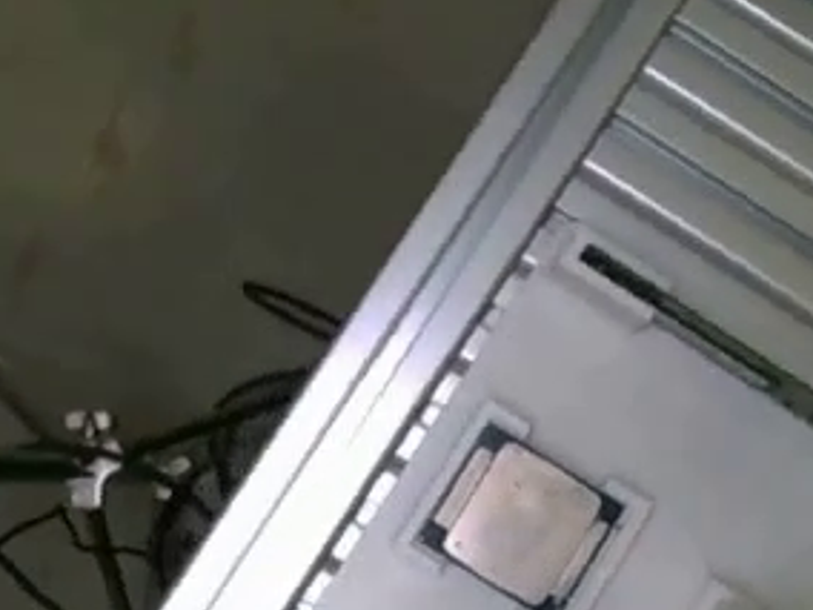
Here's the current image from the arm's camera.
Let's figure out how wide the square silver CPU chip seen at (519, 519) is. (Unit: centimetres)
Close to 5.0 centimetres.
